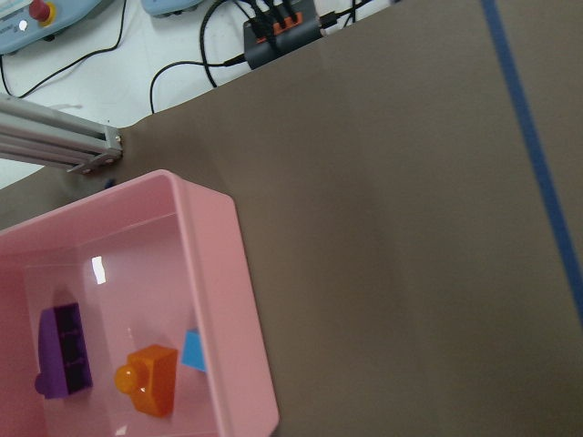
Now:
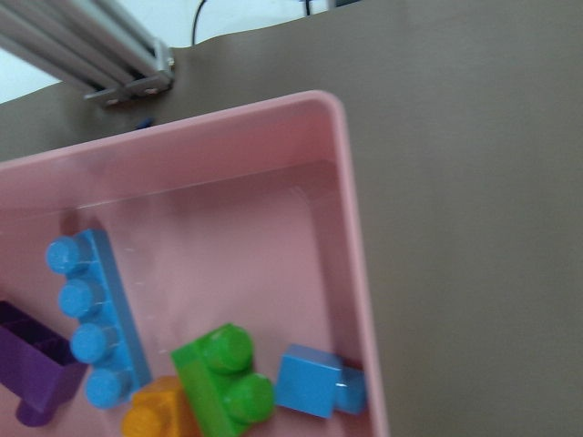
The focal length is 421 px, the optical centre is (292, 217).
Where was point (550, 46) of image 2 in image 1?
[288, 93]
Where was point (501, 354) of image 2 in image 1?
[269, 310]
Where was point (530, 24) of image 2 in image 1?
[275, 79]
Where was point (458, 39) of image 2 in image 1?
[234, 96]
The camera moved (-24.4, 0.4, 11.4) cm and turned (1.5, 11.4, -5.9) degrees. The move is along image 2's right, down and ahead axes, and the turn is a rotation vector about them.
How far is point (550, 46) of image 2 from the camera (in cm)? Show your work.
In image 1: (288, 93)
Lens distortion: small
Without the rotation = (288, 93) rotated by (-1.5, -11.4, 5.9) degrees = (216, 99)
Shift in x = 216 − 550 = -334 px
Pixels from centre = 216 − 292 = -76 px
Depth = (focal length × move right − pixels from centre × move ahead) ÷ shift = (421 × (-24.4) − (-76) × 11.4) ÷ (-334) = (-10272.4 − (-866.4)) ÷ (-334) = -9406 ÷ (-334) = 28.2 cm
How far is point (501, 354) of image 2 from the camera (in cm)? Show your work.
In image 1: (269, 310)
Lens distortion: small
Without the rotation = (269, 310) rotated by (-1.5, -11.4, 5.9) degrees = (172, 318)
Shift in x = 172 − 501 = -329 px
Pixels from centre = 172 − 292 = -120 px
Depth = (focal length × move right − pixels from centre × move ahead) ÷ shift = (421 × (-24.4) − (-120) × 11.4) ÷ (-329) = (-10272.4 − (-1368)) ÷ (-329) = -8904.4 ÷ (-329) = 27.1 cm
